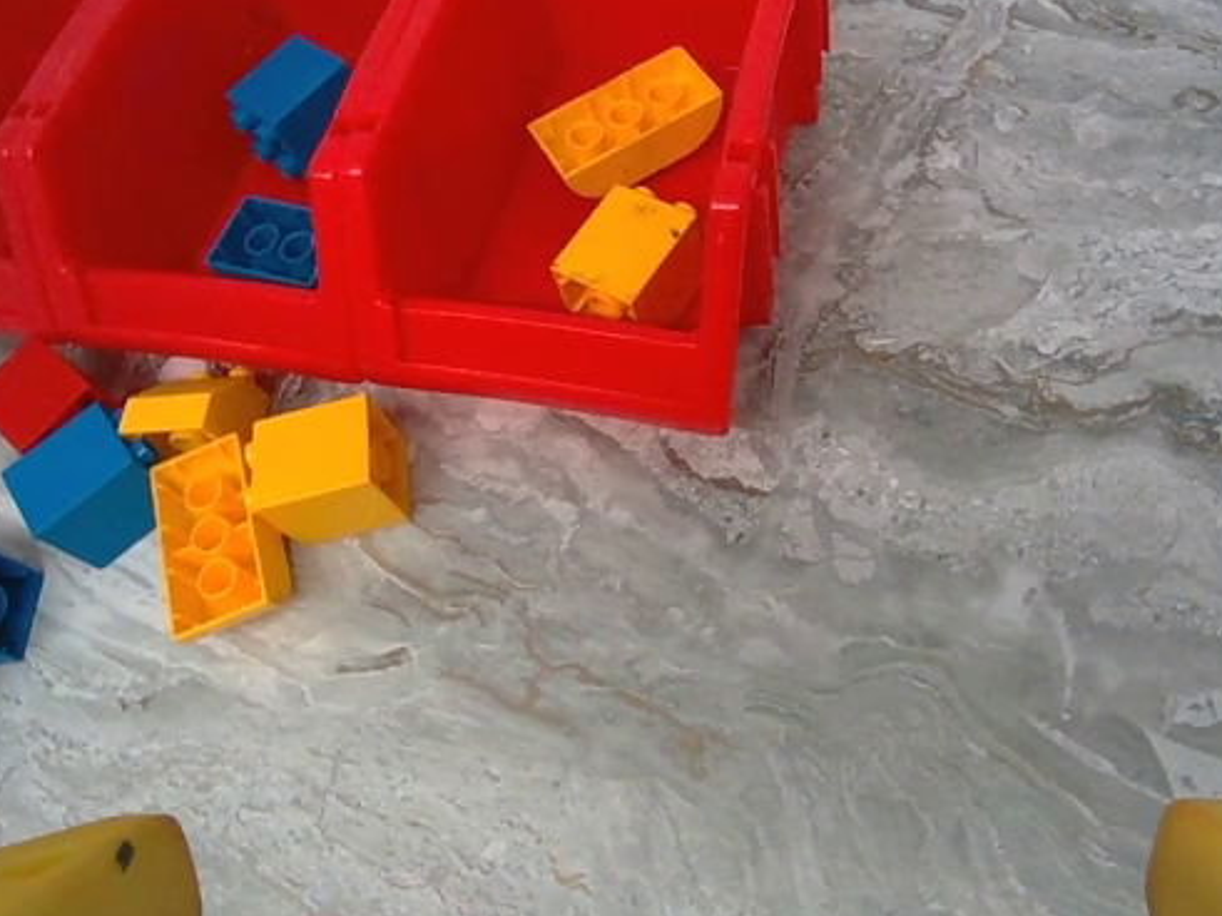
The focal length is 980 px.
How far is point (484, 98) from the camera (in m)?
0.33
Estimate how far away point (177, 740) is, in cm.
30.0
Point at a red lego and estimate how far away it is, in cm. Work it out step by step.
Position in the image: (38, 389)
Edges: (3, 433), (70, 366)
Apparent span = √((70 − 3)² + (433 − 366)²) = 95 px
Real span ≈ 3.1 cm
Distance from the camera = focal length × real span ÷ apparent span = 980 × 3.1 ÷ 95 = 32.0 cm
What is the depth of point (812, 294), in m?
0.33
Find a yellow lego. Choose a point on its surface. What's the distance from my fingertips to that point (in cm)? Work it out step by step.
Where the fingertips would meet: pixel (673, 856), depth ≈ 9.3 cm
Yellow lego: pixel (645, 120), depth ≈ 34.1 cm
Ahead = object depth − fingertip depth = 34.1 − 9.3 = 24.8 cm
Right of the fingertips ≈ -0.7 cm
Down from the fingertips ≈ -16.5 cm
Total distance = √(ahead² + right² + down²) = √(24.8² + (-0.7)² + (-16.5)²) = 29.8 cm
